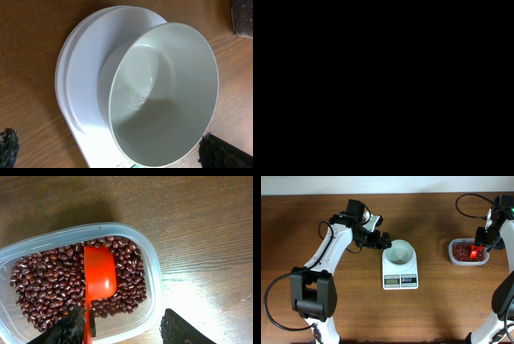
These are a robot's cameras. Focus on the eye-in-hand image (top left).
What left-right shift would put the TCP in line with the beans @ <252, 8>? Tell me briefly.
About 210mm right.
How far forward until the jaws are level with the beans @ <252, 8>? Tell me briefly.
Looks like 230mm.
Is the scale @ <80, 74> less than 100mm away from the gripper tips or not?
yes
